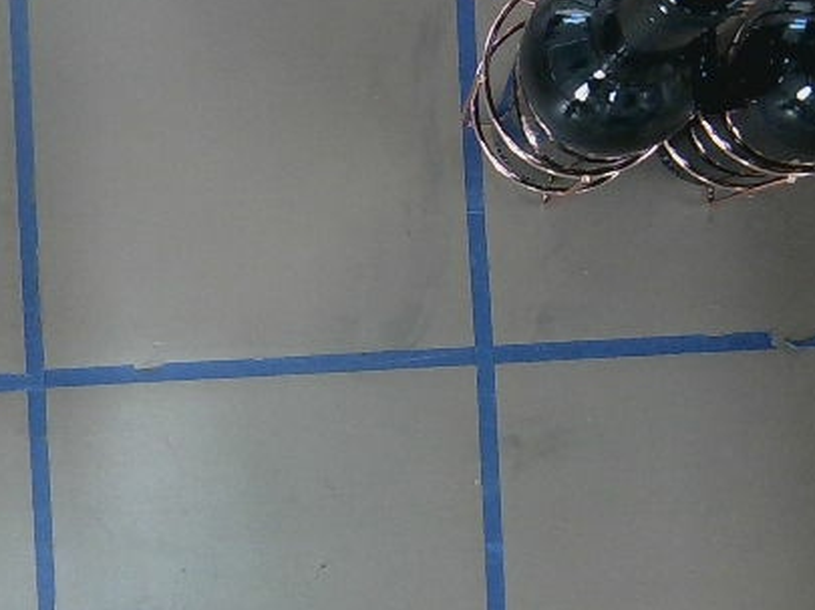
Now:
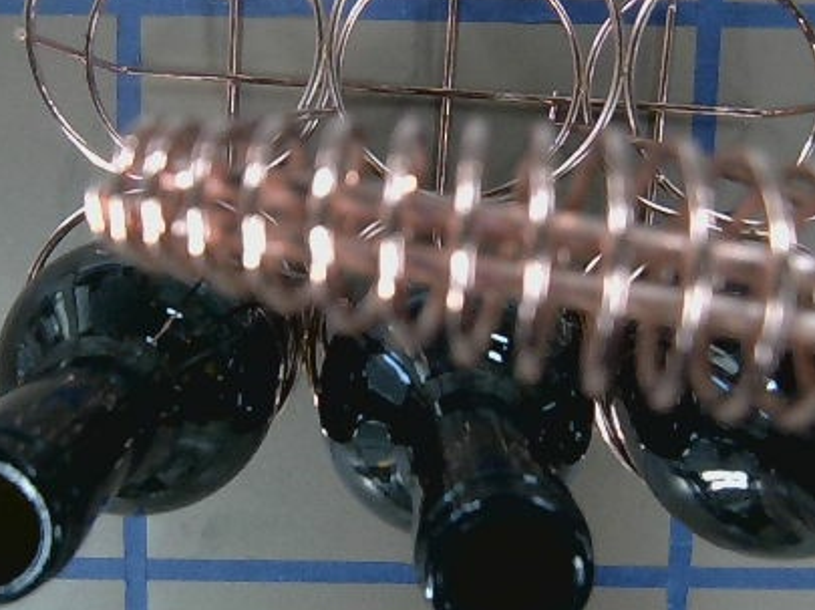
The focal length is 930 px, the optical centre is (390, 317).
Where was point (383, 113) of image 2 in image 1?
out of view
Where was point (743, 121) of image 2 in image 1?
out of view
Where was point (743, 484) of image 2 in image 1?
out of view
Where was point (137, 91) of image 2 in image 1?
out of view
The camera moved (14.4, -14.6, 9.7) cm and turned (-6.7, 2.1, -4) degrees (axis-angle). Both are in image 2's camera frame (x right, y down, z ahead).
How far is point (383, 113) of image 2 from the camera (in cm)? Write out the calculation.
Match in image 1: out of view, so can't triangulate
Estimated depth ≈ 38.2 cm
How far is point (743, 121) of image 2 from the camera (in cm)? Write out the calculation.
Match in image 1: out of view, so can't triangulate
Estimated depth ≈ 38.3 cm
